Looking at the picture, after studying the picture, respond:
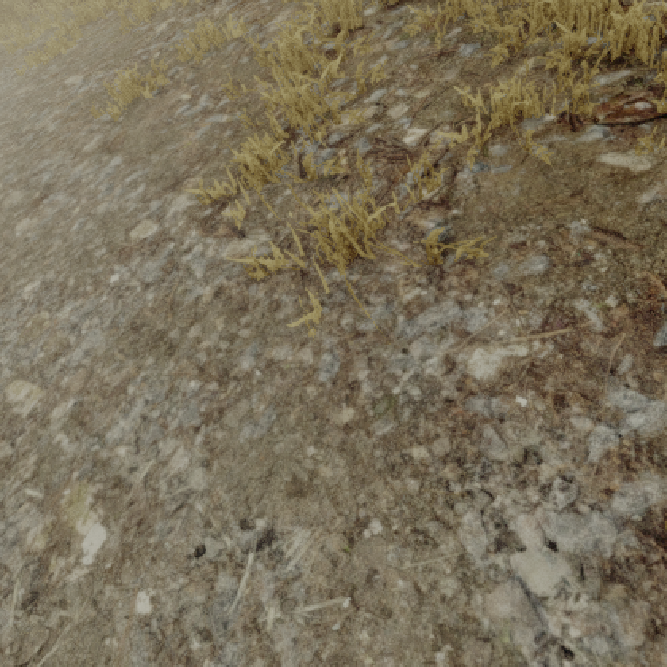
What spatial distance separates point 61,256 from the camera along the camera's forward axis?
7.28 ft

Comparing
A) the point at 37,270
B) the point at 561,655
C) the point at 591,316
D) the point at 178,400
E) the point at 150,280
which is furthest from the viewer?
the point at 37,270

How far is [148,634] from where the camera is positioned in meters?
1.16

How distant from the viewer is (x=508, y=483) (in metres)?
1.03

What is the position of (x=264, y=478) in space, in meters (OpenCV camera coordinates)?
(-0.16, 0.33, 1.24)

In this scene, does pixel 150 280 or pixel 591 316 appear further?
pixel 150 280

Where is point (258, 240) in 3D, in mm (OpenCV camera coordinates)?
(-263, -332, 1742)

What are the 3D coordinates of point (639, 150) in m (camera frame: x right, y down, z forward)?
(0.81, -0.49, 1.28)

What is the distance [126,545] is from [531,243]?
4.08 ft

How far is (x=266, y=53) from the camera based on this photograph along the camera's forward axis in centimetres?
263

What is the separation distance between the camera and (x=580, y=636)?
87 centimetres

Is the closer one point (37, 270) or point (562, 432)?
point (562, 432)

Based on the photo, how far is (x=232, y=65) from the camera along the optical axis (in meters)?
2.71

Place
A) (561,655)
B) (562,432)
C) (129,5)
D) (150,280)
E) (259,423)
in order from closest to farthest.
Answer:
(561,655) < (562,432) < (259,423) < (150,280) < (129,5)

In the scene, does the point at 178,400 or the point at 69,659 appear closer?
the point at 69,659

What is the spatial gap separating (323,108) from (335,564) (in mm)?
1698

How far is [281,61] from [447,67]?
0.96 metres

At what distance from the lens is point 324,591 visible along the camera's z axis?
1061mm

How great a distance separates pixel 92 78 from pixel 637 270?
3911 mm

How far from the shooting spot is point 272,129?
6.49 feet

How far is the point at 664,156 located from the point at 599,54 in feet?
1.83

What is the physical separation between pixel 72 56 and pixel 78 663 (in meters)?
4.70

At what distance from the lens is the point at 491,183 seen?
1.46 metres
